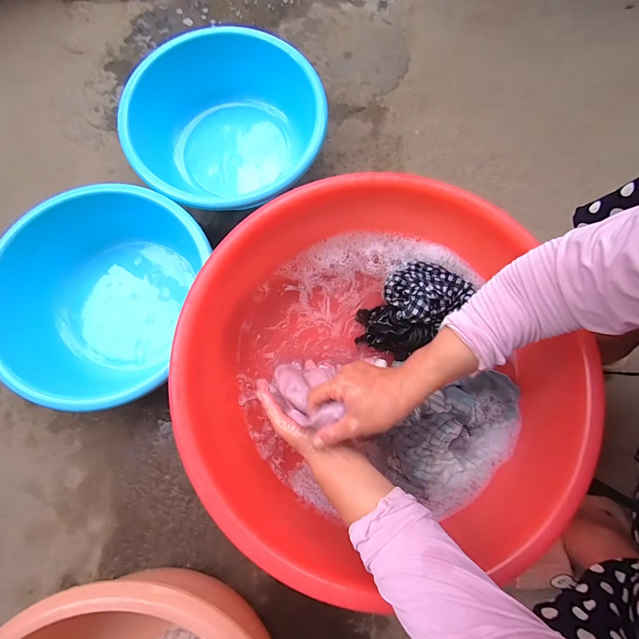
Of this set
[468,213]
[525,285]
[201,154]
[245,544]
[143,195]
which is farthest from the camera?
[201,154]

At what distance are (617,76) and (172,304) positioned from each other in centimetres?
107.1

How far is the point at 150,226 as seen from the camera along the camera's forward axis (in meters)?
0.578

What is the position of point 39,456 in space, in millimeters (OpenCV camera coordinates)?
(-461, 226, 545)

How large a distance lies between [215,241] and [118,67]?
1.496ft

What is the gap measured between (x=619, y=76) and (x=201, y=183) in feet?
3.113

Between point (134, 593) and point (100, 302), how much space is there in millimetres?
440

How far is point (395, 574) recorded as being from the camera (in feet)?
0.983

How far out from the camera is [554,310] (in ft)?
1.038

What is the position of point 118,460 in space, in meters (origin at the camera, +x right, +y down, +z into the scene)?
(-0.331, 0.231, 0.545)

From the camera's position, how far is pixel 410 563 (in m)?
0.300

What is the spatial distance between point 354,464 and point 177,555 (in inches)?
14.28

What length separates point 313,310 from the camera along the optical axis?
0.555 m

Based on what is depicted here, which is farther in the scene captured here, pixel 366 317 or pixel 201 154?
pixel 201 154

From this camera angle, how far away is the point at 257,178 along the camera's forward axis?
67.1 centimetres

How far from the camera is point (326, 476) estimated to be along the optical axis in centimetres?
39.3

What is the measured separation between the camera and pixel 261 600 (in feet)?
1.646

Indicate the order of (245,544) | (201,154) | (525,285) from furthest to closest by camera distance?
(201,154), (245,544), (525,285)

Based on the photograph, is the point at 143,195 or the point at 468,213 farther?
the point at 143,195

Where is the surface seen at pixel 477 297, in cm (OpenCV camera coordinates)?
(16.9, -2.3, 35.4)

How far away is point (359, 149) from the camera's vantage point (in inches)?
26.79

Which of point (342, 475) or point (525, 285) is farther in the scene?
point (342, 475)

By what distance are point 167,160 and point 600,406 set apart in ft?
2.478
